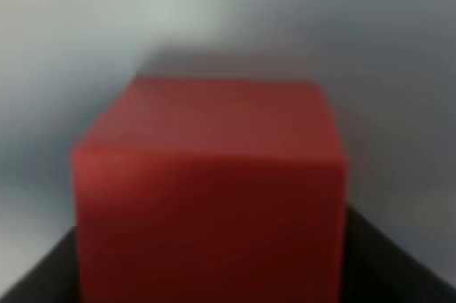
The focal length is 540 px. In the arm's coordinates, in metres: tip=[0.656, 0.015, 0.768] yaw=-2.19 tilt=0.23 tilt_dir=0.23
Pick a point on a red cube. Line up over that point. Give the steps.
Red cube: at (211, 187)
Going straight down, the gripper lands at: (212, 208)
Error right in the picture ≈ 0.004 m
Error up in the picture ≈ 0.025 m
Picture right, in the arm's axes = (cos(yaw), sin(yaw)) = (cos(-2.19), sin(-2.19)) = (-0.580, -0.814)
Picture up, in the arm's axes = (-sin(yaw), cos(yaw)) = (0.814, -0.580)
Move = error right × picture right + error up × picture up = 0.004 × (-0.580, -0.814) + 0.025 × (0.814, -0.580) = (0.018, -0.018) m
Goal = tip + move = (0.656, 0.015) + (0.018, -0.018) = (0.674, -0.003) m
Distance to move = √(0.018² + (-0.018)²) = 0.025 m
Lined up before the move (within 0.02 m)? 0.025 ≥ 0.02, so no
